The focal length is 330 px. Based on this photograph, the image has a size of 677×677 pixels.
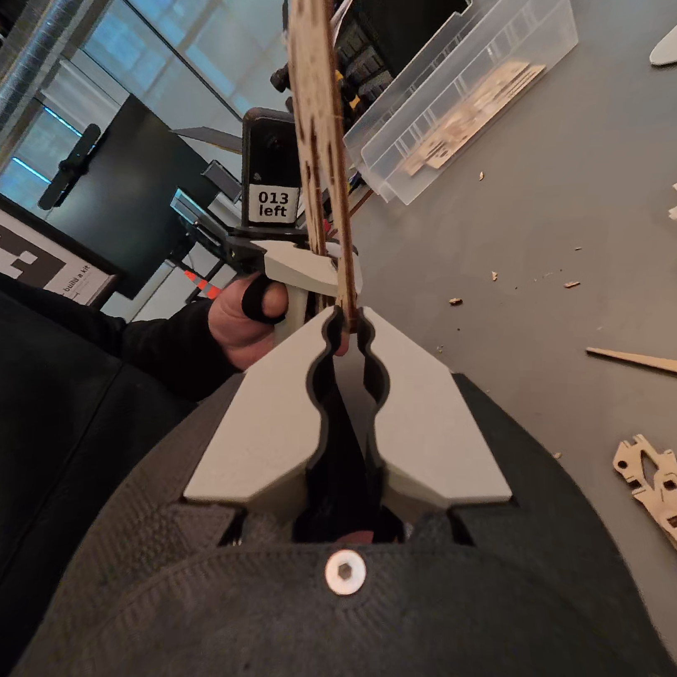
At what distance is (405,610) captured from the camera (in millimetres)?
45

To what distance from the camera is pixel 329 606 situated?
4.6 cm

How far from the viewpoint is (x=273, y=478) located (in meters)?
0.067

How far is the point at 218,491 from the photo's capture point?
6.5 centimetres

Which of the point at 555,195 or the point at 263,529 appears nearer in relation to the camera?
the point at 263,529

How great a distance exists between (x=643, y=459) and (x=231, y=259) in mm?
241

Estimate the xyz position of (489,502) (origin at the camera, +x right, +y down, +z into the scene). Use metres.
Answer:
(0.029, 0.031, 0.062)

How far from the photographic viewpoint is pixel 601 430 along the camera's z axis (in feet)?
0.519

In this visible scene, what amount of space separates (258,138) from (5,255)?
0.656m

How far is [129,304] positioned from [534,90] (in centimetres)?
457.3

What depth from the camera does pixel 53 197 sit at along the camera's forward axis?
308.4 centimetres

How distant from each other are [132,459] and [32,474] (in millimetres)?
51

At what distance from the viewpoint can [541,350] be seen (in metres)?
0.205

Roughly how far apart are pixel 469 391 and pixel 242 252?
0.165 metres

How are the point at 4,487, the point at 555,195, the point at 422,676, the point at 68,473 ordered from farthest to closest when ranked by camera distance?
the point at 555,195, the point at 68,473, the point at 4,487, the point at 422,676

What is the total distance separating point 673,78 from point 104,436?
499mm

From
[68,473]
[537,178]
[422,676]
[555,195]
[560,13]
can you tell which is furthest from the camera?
[560,13]

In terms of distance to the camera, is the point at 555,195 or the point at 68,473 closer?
the point at 68,473

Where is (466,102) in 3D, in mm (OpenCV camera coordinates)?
(162, -296, 416)

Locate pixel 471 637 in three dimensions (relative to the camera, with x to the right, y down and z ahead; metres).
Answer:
(0.017, 0.039, 0.042)

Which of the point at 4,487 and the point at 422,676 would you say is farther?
the point at 4,487

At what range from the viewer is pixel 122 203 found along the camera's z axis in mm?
3196

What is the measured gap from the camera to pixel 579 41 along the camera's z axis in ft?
1.303
